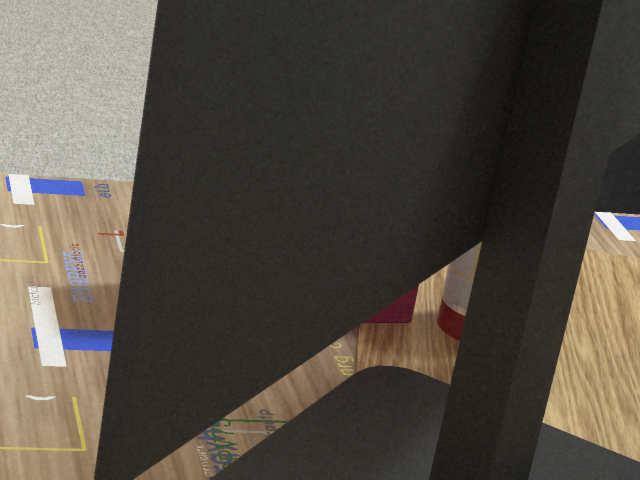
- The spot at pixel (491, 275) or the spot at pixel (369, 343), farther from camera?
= spot at pixel (369, 343)
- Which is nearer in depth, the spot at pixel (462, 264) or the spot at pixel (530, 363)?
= spot at pixel (530, 363)
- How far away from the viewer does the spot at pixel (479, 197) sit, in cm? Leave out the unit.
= 67.4
